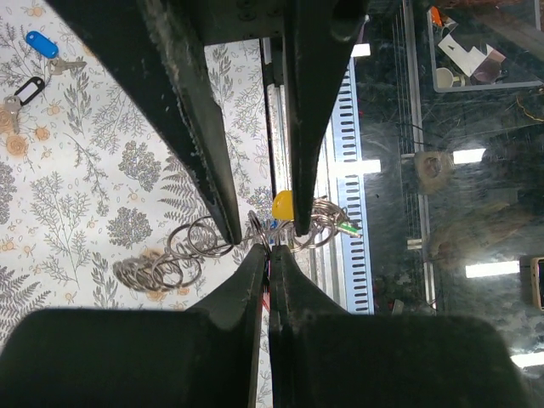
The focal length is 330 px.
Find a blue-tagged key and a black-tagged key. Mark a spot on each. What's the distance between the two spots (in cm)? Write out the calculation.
Blue-tagged key: at (42, 43), depth: about 45.3 cm
Black-tagged key: at (25, 89), depth: about 45.5 cm
Difference across the image: about 6.7 cm
Depth difference = 45.5 - 45.3 = 0.2 cm
Distance = sqrt(difference across the image^2 + depth difference^2) = sqrt(6.7^2 + 0.2^2) = 6.7 cm
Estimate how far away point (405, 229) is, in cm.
48.6
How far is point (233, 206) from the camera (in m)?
0.12
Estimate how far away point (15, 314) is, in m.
0.46
